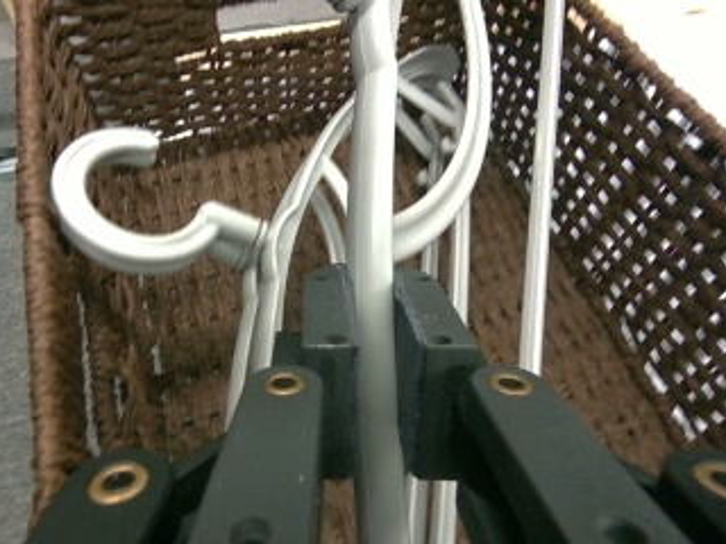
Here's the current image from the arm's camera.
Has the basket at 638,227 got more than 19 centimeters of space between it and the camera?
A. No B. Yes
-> B
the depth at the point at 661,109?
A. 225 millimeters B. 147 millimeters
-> A
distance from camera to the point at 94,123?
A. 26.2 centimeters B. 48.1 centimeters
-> A
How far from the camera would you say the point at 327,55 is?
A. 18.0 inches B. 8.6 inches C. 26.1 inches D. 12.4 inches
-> D
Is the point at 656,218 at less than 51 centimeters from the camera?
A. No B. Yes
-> B
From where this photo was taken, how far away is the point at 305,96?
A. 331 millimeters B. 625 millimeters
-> A
